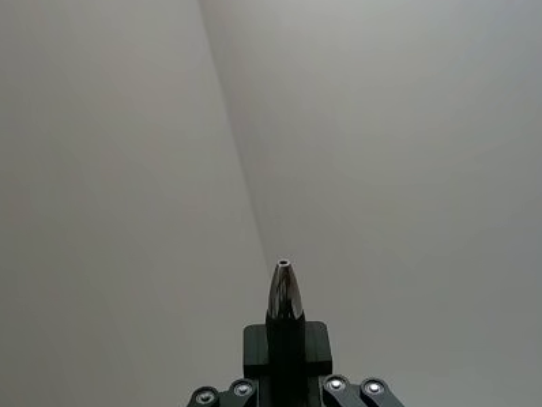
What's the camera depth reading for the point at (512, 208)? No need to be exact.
Roughly 522 millimetres.
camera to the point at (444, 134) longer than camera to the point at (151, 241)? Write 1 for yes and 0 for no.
0
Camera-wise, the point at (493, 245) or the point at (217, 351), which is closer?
The point at (493, 245).
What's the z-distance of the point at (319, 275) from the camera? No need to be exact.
Roughly 871 millimetres.
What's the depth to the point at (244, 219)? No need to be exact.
Roughly 943 millimetres.
